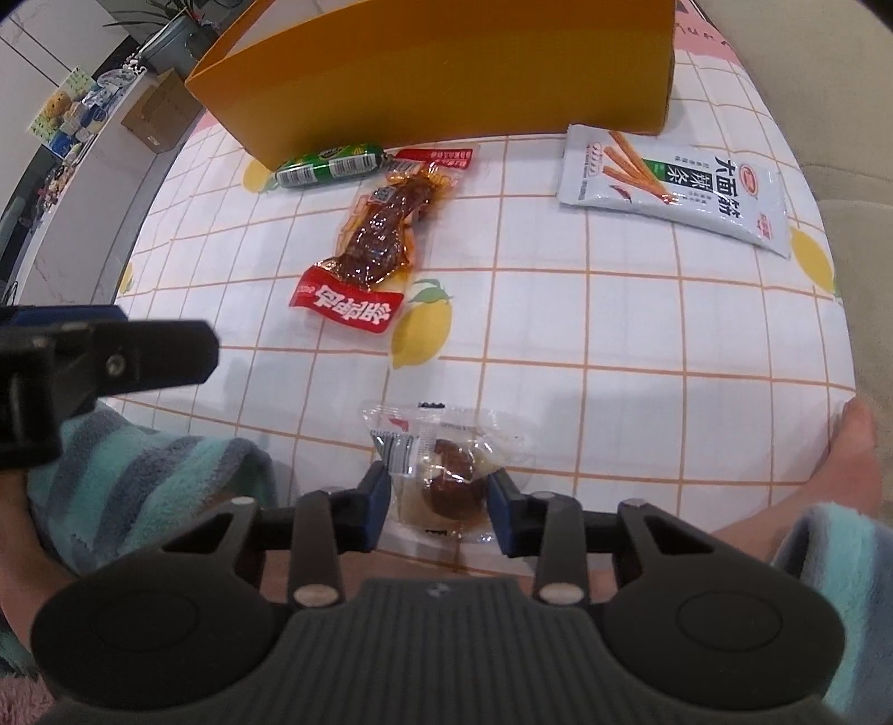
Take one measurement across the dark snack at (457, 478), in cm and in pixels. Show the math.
Physical size ≈ 2.4 cm
Edges: (448, 518), (465, 449)
Size in pixels = √((465 − 448)² + (518 − 449)²) = 71 px
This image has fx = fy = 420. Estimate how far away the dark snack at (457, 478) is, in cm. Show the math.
Depth = focal length × physical size ÷ size in pixels = 420 × 2.4 ÷ 71 = 14.2 cm
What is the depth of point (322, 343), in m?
0.228
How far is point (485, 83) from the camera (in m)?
0.193
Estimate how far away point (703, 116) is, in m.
0.196
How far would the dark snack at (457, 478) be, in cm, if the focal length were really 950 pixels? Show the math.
Depth = focal length × physical size ÷ size in pixels = 950 × 2.4 ÷ 71 = 32.1 cm
